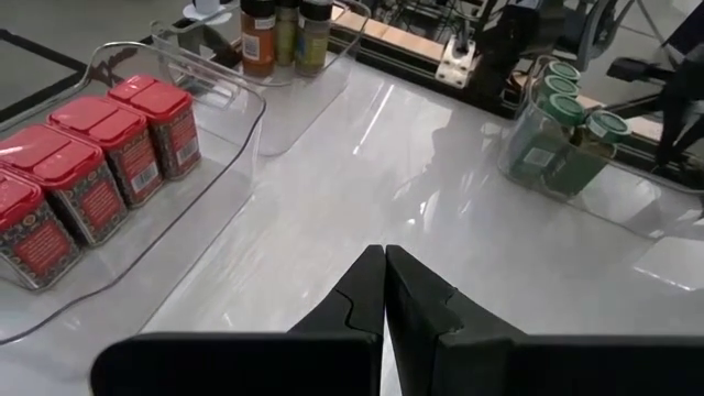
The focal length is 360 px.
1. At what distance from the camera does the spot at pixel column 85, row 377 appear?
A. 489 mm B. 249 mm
B.
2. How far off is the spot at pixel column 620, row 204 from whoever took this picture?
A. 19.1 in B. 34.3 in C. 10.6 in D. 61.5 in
A.
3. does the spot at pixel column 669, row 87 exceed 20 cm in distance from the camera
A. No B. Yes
B.
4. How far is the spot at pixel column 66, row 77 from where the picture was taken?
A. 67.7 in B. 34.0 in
A.
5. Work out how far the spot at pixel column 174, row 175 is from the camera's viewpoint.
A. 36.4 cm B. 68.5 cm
A.
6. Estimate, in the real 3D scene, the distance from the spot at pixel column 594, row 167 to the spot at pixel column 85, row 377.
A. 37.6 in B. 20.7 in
B.
